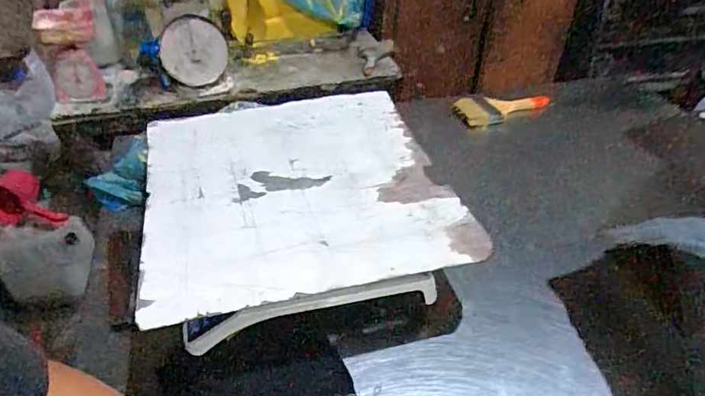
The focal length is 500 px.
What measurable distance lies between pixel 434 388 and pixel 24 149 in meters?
1.720

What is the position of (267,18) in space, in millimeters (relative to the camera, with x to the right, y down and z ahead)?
(-277, -579, 1623)

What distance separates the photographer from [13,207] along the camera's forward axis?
1.515 metres

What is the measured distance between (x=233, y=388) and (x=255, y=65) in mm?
1140

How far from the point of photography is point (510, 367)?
618 mm

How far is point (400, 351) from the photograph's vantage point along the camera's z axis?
0.632 m

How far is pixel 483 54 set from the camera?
59.62 inches

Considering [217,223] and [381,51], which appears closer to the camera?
[217,223]

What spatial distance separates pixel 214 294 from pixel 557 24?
1331 millimetres

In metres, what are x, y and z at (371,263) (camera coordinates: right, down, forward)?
(0.022, 0.076, 0.577)

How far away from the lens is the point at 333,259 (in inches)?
23.04

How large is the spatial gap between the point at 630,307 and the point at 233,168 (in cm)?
55.3

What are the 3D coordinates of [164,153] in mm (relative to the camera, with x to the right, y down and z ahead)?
(-289, -68, 756)

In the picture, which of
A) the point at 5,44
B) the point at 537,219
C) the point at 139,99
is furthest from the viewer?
the point at 5,44

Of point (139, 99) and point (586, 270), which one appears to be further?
point (139, 99)

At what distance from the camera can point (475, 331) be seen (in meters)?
0.657

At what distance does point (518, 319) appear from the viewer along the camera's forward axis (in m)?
0.679

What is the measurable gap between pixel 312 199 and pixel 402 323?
0.204 meters

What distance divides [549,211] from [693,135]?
211 mm

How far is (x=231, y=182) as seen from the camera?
0.716m

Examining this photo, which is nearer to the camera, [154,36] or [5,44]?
[154,36]

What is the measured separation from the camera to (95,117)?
4.403ft

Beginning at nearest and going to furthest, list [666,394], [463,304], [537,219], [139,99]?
[666,394] → [463,304] → [537,219] → [139,99]
